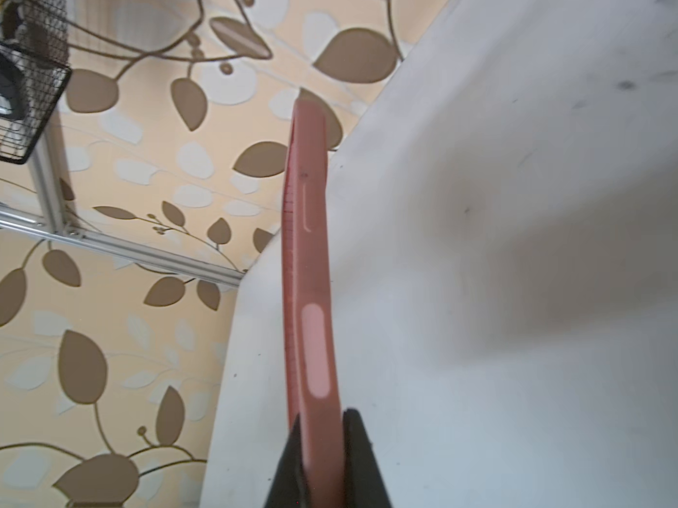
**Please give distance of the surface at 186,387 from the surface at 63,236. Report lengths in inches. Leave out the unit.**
17.0

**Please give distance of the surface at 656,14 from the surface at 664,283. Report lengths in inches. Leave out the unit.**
4.8

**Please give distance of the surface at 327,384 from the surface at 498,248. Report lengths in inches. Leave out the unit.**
6.2

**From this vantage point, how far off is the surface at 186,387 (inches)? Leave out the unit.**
29.7

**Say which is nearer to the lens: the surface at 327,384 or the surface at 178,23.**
surface at 327,384

